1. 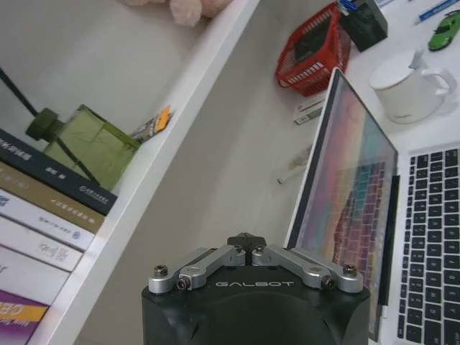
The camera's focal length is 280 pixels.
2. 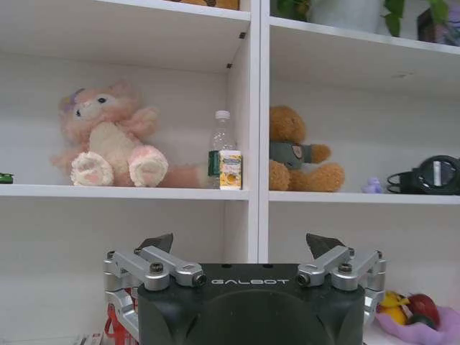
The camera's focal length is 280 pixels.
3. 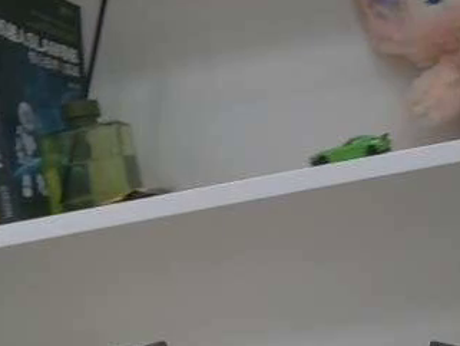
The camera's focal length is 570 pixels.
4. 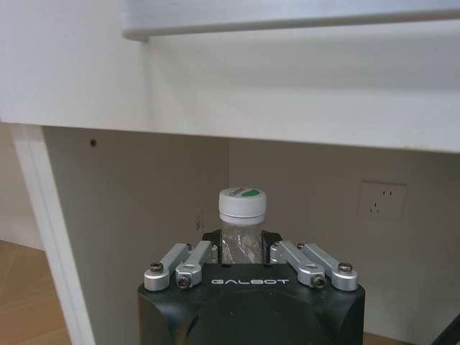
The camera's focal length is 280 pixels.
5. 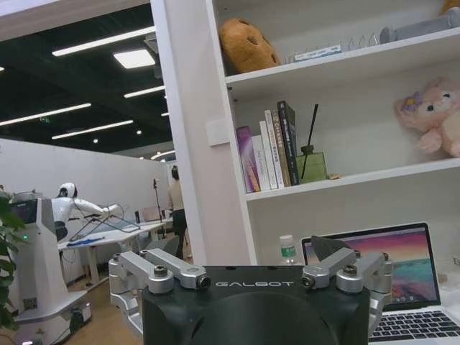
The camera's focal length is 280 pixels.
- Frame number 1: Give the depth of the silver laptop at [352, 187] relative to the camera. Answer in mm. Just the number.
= 359
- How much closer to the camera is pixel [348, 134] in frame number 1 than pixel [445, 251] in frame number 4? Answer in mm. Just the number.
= 158
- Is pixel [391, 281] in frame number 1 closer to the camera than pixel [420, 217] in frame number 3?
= Yes.
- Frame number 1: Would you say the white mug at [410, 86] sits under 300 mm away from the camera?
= No.
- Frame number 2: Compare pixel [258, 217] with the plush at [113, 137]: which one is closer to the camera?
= pixel [258, 217]
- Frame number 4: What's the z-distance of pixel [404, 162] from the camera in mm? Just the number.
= 513
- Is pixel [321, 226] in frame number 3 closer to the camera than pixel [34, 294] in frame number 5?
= Yes.
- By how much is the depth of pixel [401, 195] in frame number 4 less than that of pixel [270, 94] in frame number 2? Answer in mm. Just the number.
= 267
